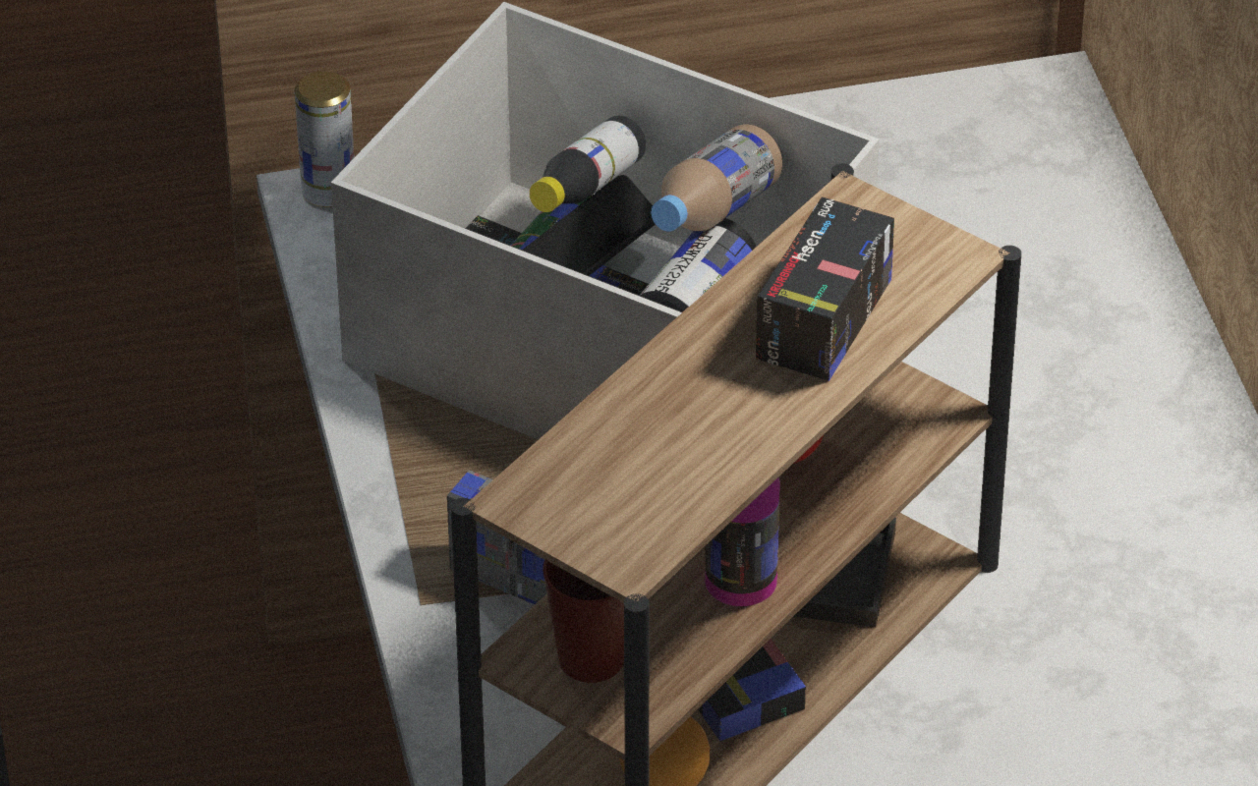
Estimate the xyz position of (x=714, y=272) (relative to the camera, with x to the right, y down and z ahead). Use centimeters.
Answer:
(7.7, -10.9, 412.1)

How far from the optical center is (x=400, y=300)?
4.166m

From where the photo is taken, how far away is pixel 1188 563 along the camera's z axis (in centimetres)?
407.2

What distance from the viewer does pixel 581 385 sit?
13.477 feet

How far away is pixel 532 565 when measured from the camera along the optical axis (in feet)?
13.127

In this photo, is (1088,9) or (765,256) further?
(1088,9)

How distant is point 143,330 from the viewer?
5.509 m

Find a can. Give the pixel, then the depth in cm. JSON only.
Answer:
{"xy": [322, 133], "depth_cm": 435.4}

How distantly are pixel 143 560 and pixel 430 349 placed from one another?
1.130m

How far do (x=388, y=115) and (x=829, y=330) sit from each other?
1078 millimetres

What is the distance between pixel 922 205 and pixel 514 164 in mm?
397

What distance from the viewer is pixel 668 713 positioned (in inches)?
145.04

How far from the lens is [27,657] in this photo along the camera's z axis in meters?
5.118

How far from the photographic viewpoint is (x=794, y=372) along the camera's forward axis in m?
3.709

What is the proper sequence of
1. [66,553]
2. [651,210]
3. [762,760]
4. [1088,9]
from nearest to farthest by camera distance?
[762,760] → [651,210] → [1088,9] → [66,553]

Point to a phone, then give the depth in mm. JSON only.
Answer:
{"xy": [597, 228], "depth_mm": 4235}

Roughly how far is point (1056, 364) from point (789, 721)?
0.527m

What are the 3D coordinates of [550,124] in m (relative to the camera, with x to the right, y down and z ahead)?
(-0.075, -0.257, 4.363)

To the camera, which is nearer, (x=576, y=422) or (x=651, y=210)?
(x=576, y=422)
